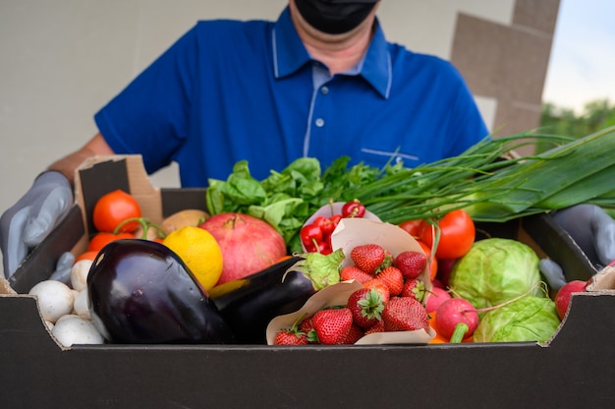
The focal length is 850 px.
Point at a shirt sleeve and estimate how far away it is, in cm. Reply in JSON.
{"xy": [153, 107], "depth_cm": 143.3}
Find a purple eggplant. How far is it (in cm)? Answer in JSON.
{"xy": [150, 297], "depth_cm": 82.3}
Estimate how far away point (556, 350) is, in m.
0.811
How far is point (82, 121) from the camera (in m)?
1.829
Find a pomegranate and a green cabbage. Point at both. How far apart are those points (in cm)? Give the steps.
Pomegranate: pixel (245, 244), depth ≈ 103.9 cm
Green cabbage: pixel (519, 321), depth ≈ 95.1 cm
Gap in the image plane ≈ 32.3 cm
Depth gap = 103.9 - 95.1 = 8.8 cm
Straight-line distance = √(gap in the image plane² + depth gap²) = √(32.3² + 8.8²) = 33.5 cm
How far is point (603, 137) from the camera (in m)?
1.070
